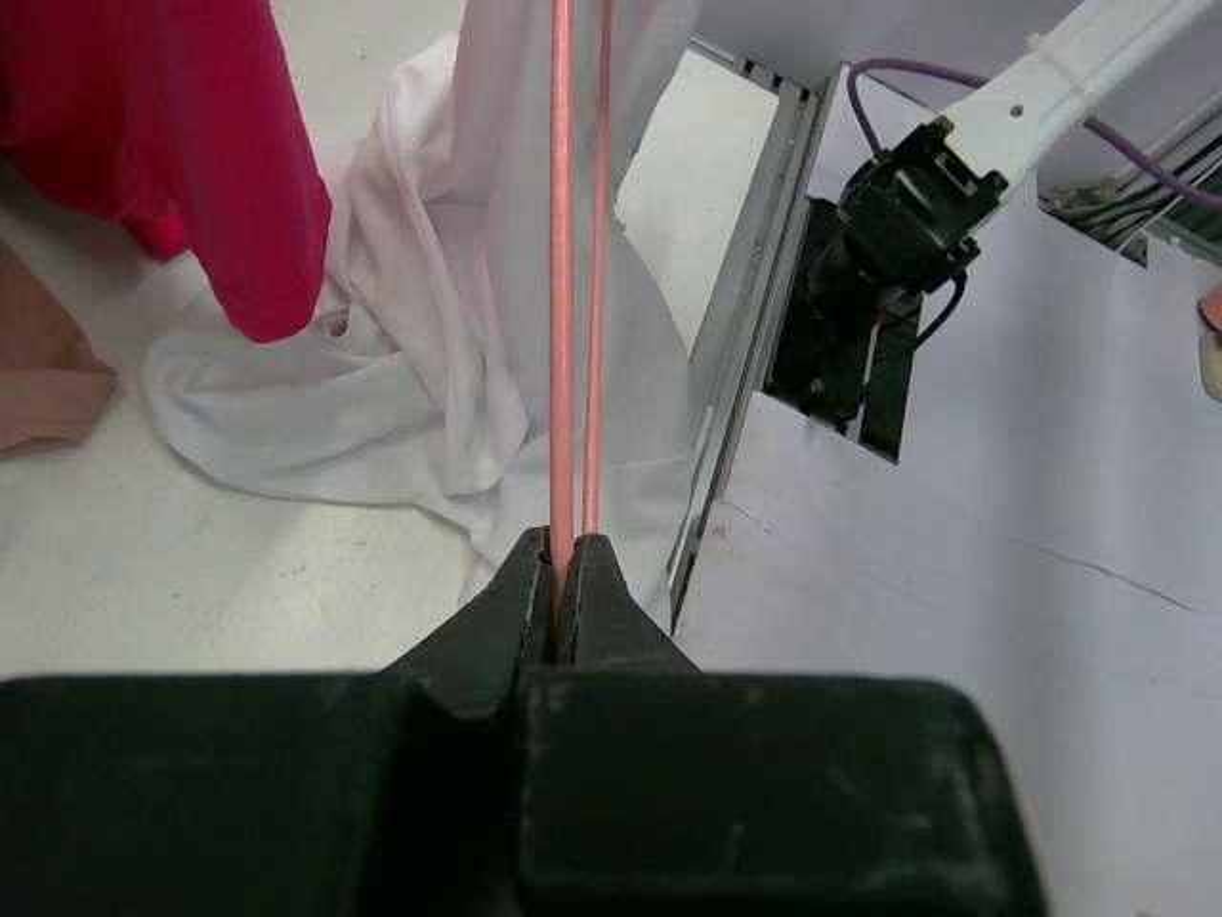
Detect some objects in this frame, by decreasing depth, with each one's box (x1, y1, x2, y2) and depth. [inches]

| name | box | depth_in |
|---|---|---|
| pink cloth | [0, 241, 116, 460] | 14.0 |
| red cloth | [0, 0, 330, 342] | 9.6 |

